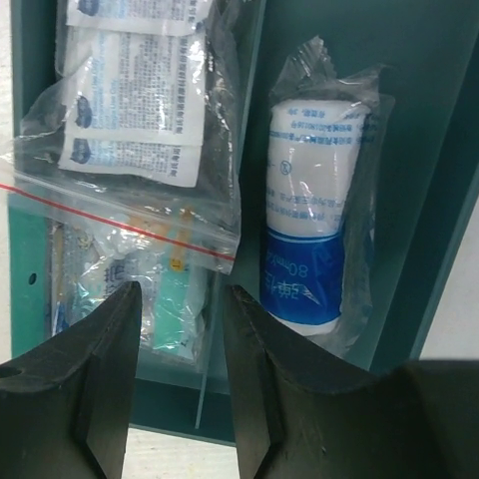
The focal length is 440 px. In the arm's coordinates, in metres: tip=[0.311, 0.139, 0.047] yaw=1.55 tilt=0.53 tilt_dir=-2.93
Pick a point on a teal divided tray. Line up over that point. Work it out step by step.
Teal divided tray: pixel (455, 45)
Going straight down, the gripper lands at: (189, 265)
Error right in the image ≈ 0.089 m
Error up in the image ≈ 0.080 m
Image right, in the arm's axes = (cos(yaw), sin(yaw)) = (cos(1.55), sin(1.55)) = (0.021, 1.000)
Image up, in the arm's axes = (-sin(yaw), cos(yaw)) = (-1.000, 0.021)
Move = error right · image right + error up · image up = 0.089 · (0.021, 1.000) + 0.080 · (-1.000, 0.021) = (-0.078, 0.091) m
Goal = tip + move = (0.311, 0.139) + (-0.078, 0.091) = (0.233, 0.230) m
Distance to move = √((-0.078)² + 0.091²) = 0.120 m
Lined up before moving (within 0.02 m)? 0.120 ≥ 0.02, so no
